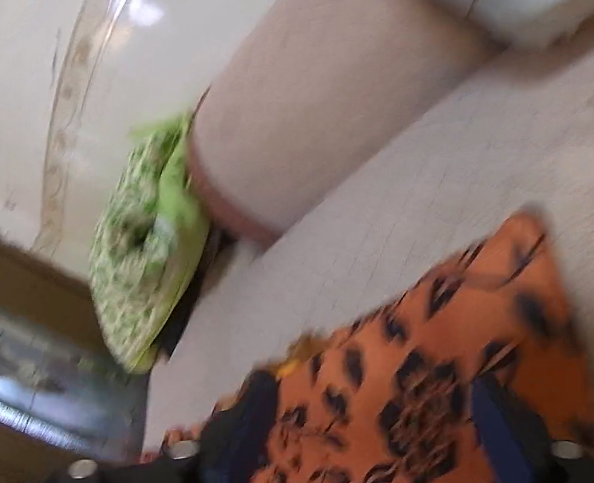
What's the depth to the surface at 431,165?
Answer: 31.5 centimetres
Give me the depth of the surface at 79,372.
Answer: 110.3 centimetres
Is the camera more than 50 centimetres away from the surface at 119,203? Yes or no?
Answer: Yes
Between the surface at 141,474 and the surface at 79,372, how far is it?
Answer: 133.7 centimetres
